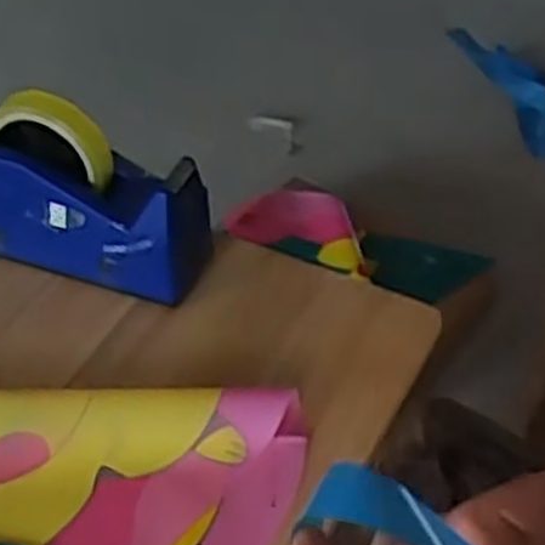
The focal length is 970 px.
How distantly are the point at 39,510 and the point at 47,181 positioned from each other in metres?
0.23

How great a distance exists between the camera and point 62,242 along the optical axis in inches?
28.22

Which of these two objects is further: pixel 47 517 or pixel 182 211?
pixel 182 211

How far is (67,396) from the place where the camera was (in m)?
0.64

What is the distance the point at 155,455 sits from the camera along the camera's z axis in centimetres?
62.3

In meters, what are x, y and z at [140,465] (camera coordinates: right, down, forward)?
(-0.085, 0.125, 0.620)

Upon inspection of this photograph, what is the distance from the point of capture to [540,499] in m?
0.34

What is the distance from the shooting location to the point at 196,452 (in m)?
0.63

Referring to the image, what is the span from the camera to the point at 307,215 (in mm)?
1522

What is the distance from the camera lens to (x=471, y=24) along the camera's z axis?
207.2cm

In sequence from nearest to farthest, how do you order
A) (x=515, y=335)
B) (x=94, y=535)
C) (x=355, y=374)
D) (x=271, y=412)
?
(x=94, y=535) → (x=271, y=412) → (x=355, y=374) → (x=515, y=335)

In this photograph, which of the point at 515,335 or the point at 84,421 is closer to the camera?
the point at 84,421

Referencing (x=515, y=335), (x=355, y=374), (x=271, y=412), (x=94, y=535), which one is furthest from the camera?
(x=515, y=335)

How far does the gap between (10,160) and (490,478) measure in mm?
392

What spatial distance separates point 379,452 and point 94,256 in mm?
250

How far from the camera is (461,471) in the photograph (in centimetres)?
60.4

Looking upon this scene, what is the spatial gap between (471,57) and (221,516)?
5.544 feet

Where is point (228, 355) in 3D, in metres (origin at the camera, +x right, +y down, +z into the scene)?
(-0.032, 0.060, 0.708)

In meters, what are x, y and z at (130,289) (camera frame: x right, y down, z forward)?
(-0.106, 0.013, 0.721)

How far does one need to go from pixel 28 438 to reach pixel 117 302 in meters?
0.14

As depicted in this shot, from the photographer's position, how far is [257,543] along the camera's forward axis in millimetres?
577

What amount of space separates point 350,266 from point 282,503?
0.89 meters

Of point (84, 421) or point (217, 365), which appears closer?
point (84, 421)
